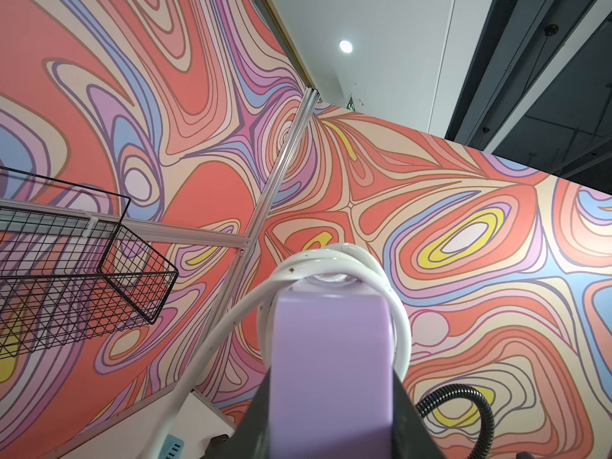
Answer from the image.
Query: How far away does the point at (604, 420) sit from the point where this was shot? In inches, please. Round it. Answer in a sentence.
Result: Its depth is about 20 inches.
Query: How far away does the point at (481, 380) sit from the point where this was shot? In inches, please. Round it. Answer in a sentence.
Result: Its depth is about 23 inches.
Query: How far away does the point at (323, 418) sit from the point where this was shot? In inches, please. Round it. Answer in a sentence.
Result: Its depth is about 3 inches.
Query: How far away does the point at (396, 139) sit from the point where this was shot? In inches, please. Round it. Answer in a sentence.
Result: Its depth is about 28 inches.
Query: How far away does the point at (202, 56) sit from the point where this was shot? In inches, please. Round it. Answer in a sentence.
Result: Its depth is about 20 inches.
Query: How far away does the point at (349, 380) sit from the point where this was shot? In inches, please. Round it. Answer in a sentence.
Result: Its depth is about 3 inches.
Query: depth from camera for the point at (228, 298)
In inches, please. Round it. Tell me briefly.
Result: About 34 inches from the camera.
